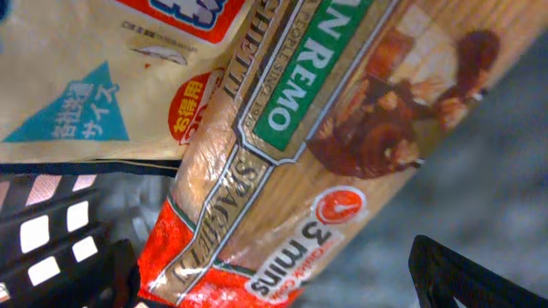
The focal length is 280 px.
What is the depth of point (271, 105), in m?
0.095
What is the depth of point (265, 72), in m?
0.093
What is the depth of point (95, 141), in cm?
9.5
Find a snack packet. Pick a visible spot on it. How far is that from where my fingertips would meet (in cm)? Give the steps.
Where the fingertips would meet: at (272, 253), depth ~ 9.5 cm
Snack packet: at (358, 76), depth ~ 8.7 cm
Ahead = object depth - fingertip depth = 8.7 - 9.5 = -0.8 cm
Right of the fingertips ~ 2.7 cm
Down from the fingertips ~ -5.8 cm
Straight-line distance = sqrt(ahead**2 + right**2 + down**2) = sqrt((-0.8)**2 + 2.7**2 + (-5.8)**2) = 6.4 cm
